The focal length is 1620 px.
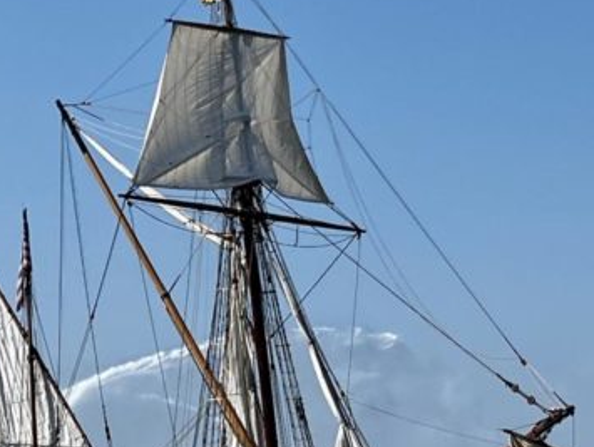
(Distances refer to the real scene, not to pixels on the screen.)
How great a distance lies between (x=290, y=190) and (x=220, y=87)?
6018mm

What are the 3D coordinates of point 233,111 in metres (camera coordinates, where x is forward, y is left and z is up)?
(79.87, 3.08, 5.44)

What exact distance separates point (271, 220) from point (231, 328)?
5533 millimetres

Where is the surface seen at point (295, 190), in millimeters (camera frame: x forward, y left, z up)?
(79417, 75, 1623)

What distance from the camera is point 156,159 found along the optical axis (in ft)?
258

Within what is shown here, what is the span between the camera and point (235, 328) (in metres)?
76.9

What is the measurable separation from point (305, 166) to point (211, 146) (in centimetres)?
473

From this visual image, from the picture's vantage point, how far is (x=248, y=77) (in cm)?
8025

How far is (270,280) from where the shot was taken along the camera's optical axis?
76.9m

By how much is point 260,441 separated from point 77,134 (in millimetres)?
17705

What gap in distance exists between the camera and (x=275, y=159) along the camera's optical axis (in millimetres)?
79557

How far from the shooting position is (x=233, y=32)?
263ft

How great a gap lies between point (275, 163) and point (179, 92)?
5671 millimetres

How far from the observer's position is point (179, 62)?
3113 inches

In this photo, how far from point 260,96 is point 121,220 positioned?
30.3ft

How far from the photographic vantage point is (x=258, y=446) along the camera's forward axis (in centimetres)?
7514

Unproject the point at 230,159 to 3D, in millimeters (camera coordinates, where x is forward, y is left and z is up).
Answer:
(79165, 3225, 3062)

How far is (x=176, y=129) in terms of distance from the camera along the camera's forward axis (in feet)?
259
